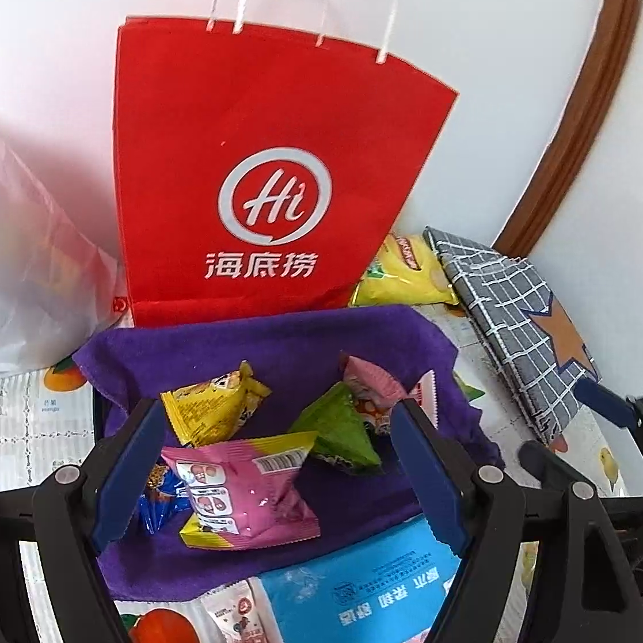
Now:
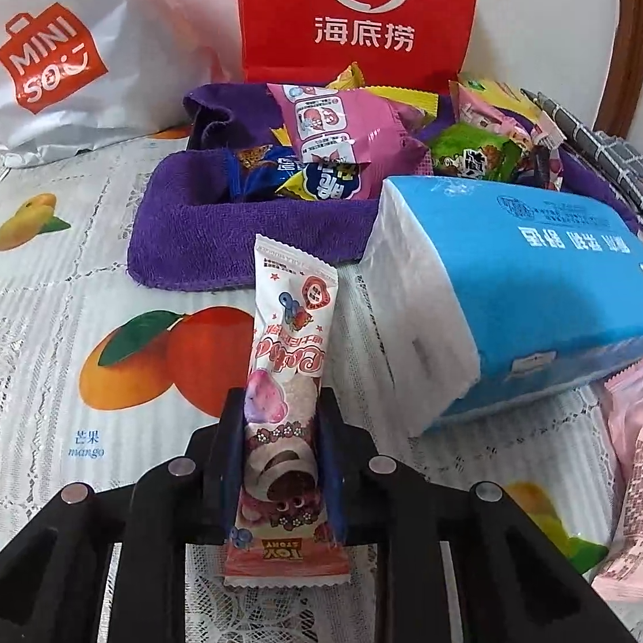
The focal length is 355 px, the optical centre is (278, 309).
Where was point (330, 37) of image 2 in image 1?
[221, 271]
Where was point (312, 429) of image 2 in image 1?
out of view
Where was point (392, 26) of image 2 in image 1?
[293, 255]
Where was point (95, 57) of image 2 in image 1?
out of view
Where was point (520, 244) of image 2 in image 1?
[336, 628]
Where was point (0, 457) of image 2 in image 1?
out of view
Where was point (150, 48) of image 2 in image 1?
[31, 316]
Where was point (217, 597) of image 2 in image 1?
out of view
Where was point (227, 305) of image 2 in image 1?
[165, 609]
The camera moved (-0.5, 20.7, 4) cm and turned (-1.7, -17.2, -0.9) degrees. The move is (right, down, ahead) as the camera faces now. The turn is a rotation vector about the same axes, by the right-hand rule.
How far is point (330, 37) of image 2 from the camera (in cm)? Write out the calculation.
Same point in image 1: (221, 271)
Lens distortion: too large to triangulate
Depth by eye: about 24.7 cm
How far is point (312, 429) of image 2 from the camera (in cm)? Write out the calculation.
Same point in image 1: out of view, so can't triangulate
Depth by eye: about 9.7 cm
